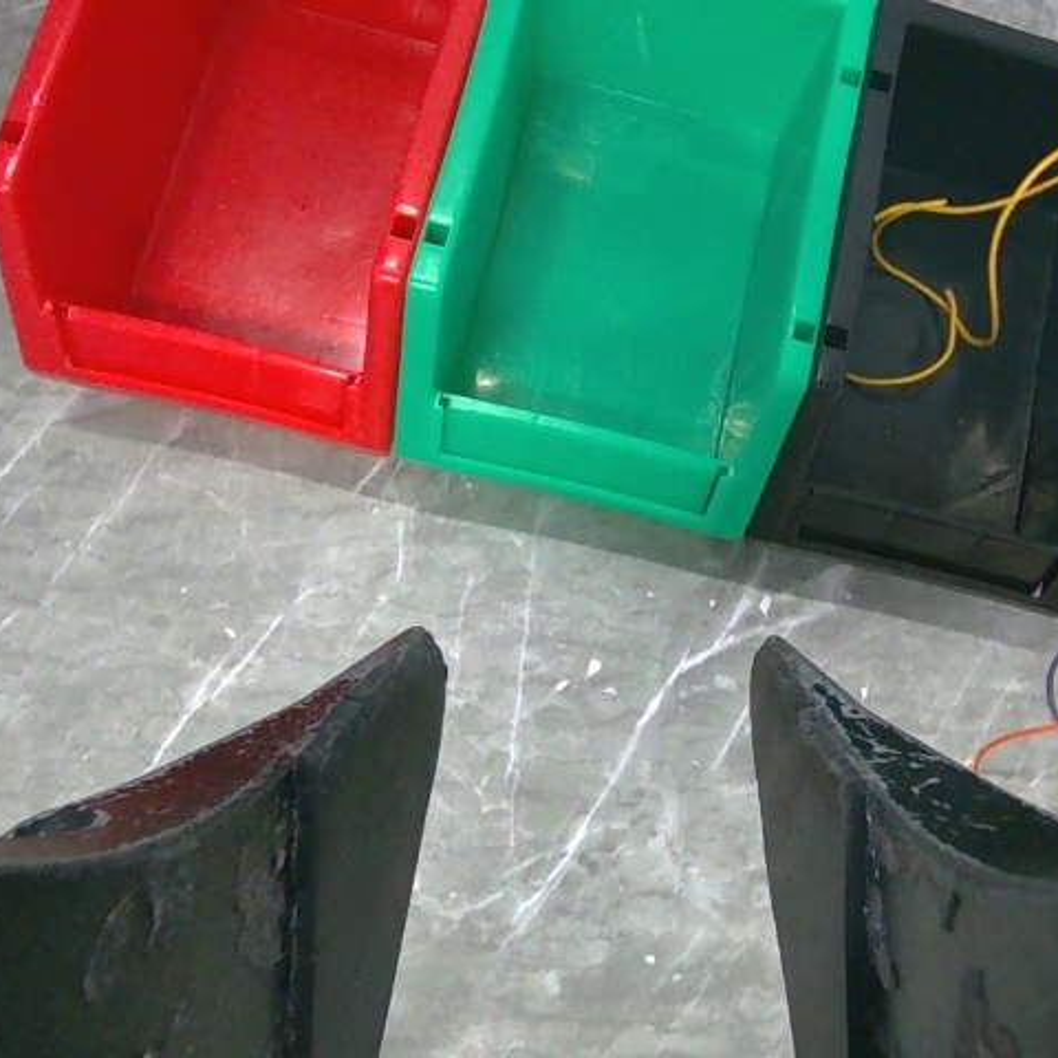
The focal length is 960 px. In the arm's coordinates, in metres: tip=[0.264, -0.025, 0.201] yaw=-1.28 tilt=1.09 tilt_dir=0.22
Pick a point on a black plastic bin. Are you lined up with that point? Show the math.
Black plastic bin: pixel (977, 479)
Going straight down, the gripper lands at: (540, 690)
Error right in the image ≈ 0.166 m
Error up in the image ≈ 0.083 m
Image right, in the arm's axes = (cos(yaw), sin(yaw)) = (cos(-1.28), sin(-1.28)) = (0.287, -0.958)
Image up, in the arm's axes = (-sin(yaw), cos(yaw)) = (0.958, 0.287)
Move = error right × image right + error up × image up = 0.166 × (0.287, -0.958) + 0.083 × (0.958, 0.287) = (0.127, -0.135) m
Target = tip + move = (0.264, -0.025) + (0.127, -0.135) = (0.391, -0.160) m
Length of the move = √(0.127² + (-0.135)²) = 0.185 m
Lined up (within 0.02 m)? 0.185 ≥ 0.02, so no
